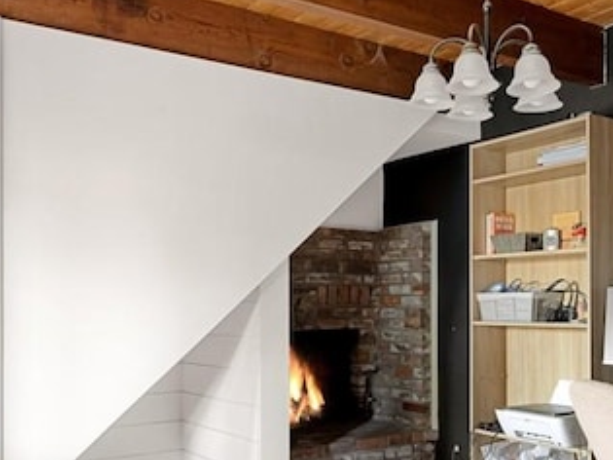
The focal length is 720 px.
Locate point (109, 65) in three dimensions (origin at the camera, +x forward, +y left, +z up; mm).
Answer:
(3308, 834, 698)

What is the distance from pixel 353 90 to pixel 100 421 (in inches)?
83.8

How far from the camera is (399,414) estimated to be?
16.7 feet

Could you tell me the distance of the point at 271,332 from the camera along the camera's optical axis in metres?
3.83

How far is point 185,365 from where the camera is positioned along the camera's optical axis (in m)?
4.65

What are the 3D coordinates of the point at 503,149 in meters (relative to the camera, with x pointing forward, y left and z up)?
(4.34, -1.20, 0.49)

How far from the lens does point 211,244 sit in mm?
3455

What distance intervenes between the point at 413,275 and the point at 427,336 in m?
0.45

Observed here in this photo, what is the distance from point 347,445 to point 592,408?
85.0 inches

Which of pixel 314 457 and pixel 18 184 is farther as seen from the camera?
pixel 314 457

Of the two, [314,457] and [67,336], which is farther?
[314,457]

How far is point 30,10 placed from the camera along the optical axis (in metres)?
3.22

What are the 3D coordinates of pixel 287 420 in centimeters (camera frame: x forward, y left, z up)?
(386, 10, -103)

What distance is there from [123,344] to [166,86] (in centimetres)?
117

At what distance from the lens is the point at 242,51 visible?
373 cm

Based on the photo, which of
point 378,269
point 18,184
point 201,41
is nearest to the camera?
point 18,184

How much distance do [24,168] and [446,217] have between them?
9.26 feet

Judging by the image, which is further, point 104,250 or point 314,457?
point 314,457

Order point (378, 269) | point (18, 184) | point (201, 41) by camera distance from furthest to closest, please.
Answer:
point (378, 269) > point (201, 41) > point (18, 184)

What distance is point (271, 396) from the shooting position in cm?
382

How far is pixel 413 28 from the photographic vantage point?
10.7 feet

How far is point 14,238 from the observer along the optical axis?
119 inches

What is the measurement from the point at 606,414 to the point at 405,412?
8.57ft
